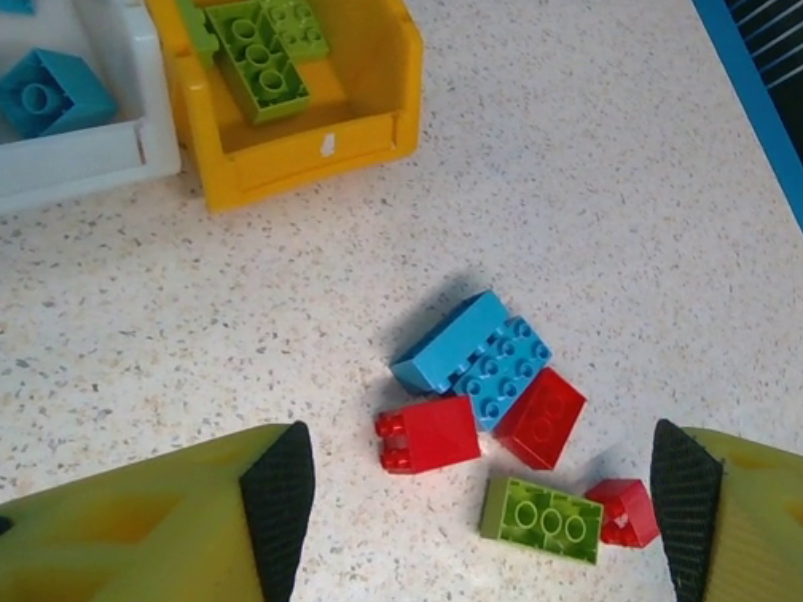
Operator: Sweeping sideways from the photo's centre, which direction gets you to the green brick near (542,515) before you hit the edge, right or left?
A. right
B. left
Robot: A.
Operator: In a 1x2 grid whose cells are indexed by decreasing x, which cell contains the green brick near (542,515), column 1 or column 0?
A. column 0
B. column 1
Robot: A.
